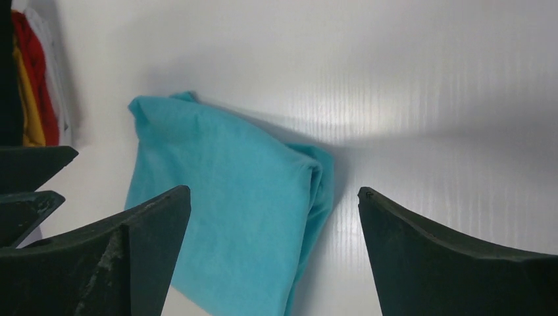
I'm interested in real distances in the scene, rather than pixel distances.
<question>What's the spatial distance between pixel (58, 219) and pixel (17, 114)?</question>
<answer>0.273m</answer>
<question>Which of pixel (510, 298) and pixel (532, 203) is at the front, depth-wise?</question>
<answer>Pixel (510, 298)</answer>
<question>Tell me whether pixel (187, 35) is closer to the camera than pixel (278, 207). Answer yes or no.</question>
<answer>No</answer>
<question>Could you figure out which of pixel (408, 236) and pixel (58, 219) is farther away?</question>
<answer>Pixel (58, 219)</answer>
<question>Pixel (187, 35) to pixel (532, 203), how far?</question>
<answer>0.302m</answer>
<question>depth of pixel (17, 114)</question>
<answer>0.386m</answer>
